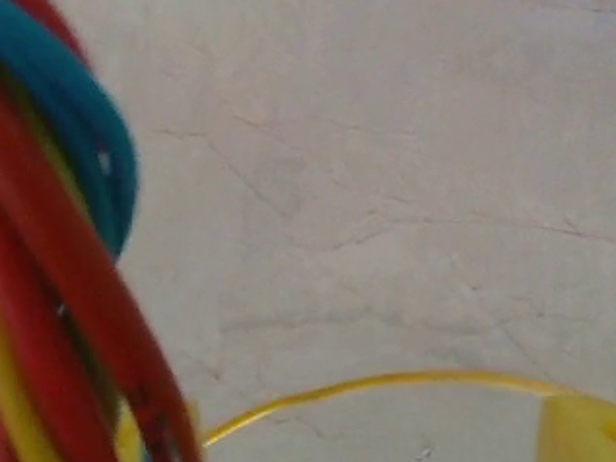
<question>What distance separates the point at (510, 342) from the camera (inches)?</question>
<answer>around 9.9 inches</answer>
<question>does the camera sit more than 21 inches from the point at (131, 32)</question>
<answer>no</answer>
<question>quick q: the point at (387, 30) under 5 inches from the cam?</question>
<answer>no</answer>
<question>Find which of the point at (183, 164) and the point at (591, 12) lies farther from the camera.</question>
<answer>the point at (183, 164)</answer>
